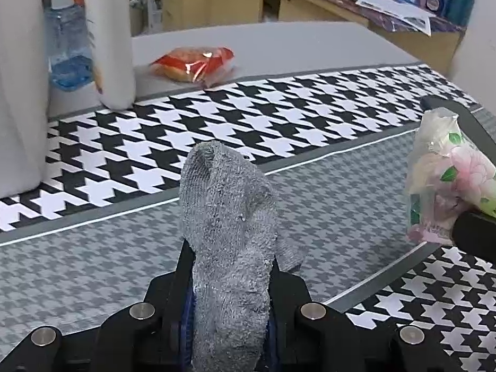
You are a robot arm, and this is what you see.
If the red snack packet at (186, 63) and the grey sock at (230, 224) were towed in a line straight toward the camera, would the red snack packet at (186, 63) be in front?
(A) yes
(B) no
B
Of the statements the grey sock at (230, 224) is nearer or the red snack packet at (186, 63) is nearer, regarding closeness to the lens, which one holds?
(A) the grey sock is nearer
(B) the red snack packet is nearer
A
